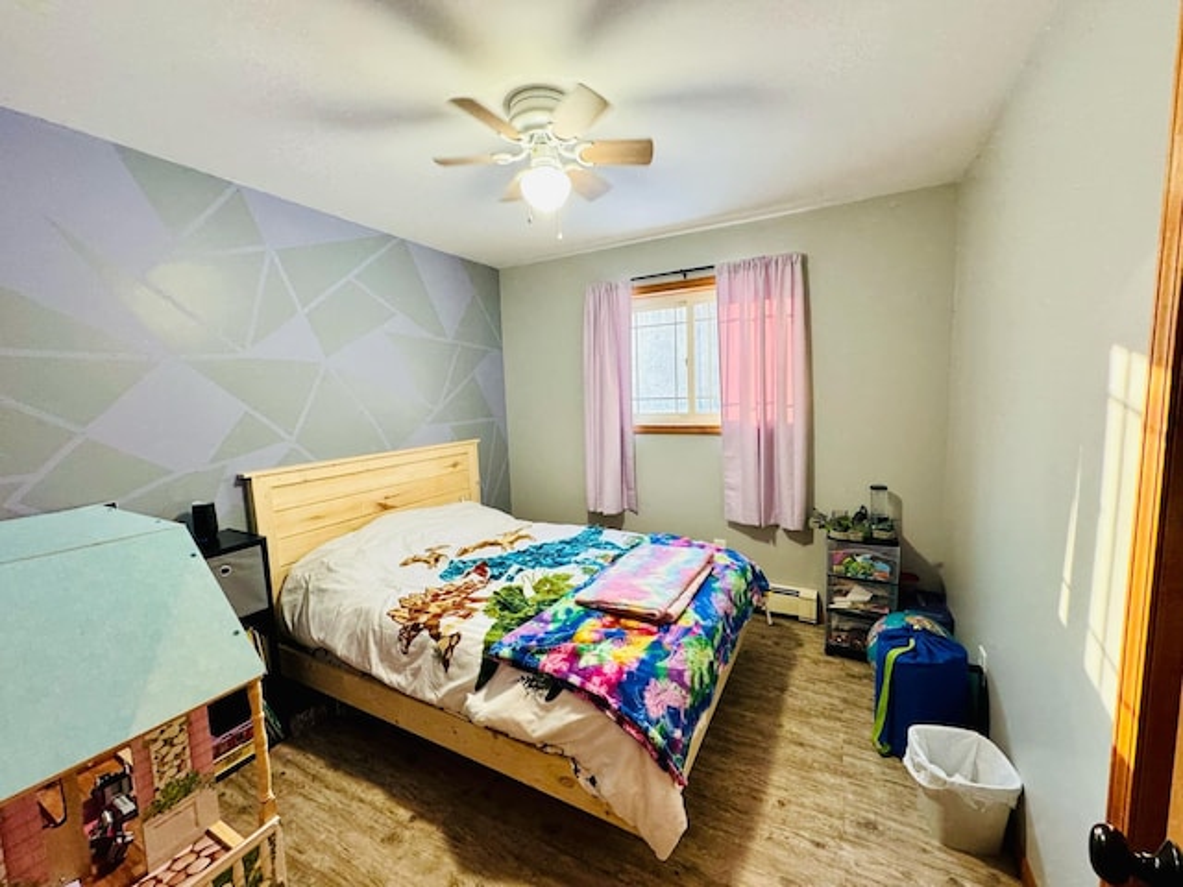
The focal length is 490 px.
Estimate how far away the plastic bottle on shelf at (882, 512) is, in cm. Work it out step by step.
Edges: (883, 484), (884, 540)
True size ≈ 33.9 cm
Size in pixels = sqrt((884 - 883)^2 + (540 - 484)^2) = 56 px
Depth = focal length * true size / size in pixels = 490 * 33.9 / 56 = 296.6 cm
